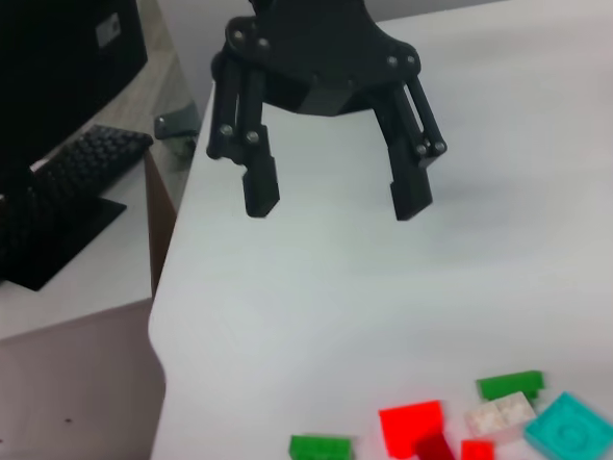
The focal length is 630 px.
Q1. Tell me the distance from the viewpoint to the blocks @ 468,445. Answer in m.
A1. 0.313 m.

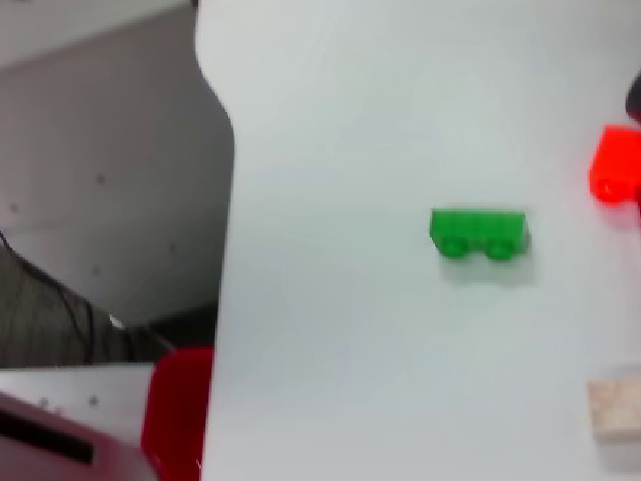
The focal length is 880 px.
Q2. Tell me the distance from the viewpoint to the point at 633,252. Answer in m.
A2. 0.290 m.

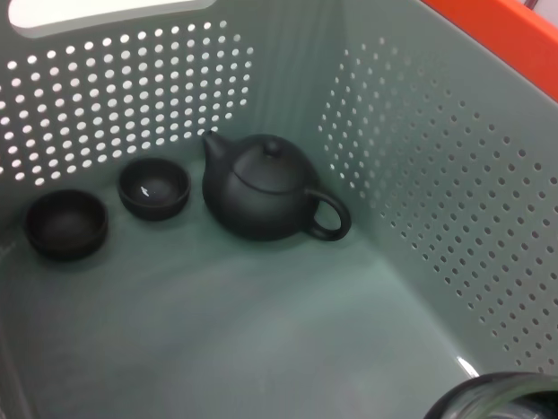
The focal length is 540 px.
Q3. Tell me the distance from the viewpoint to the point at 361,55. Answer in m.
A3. 0.346 m.

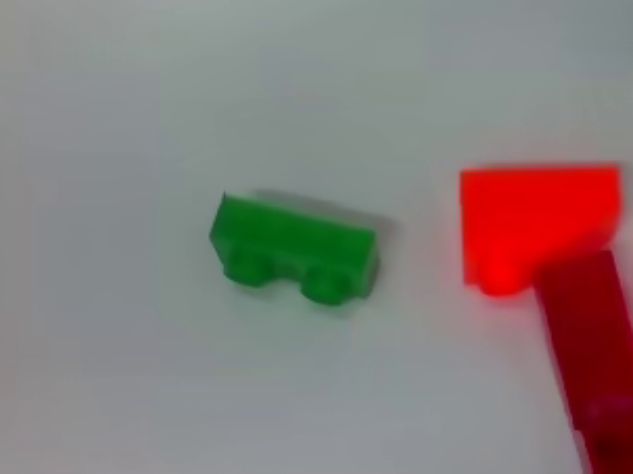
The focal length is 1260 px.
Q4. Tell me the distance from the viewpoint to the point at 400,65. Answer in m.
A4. 0.279 m.

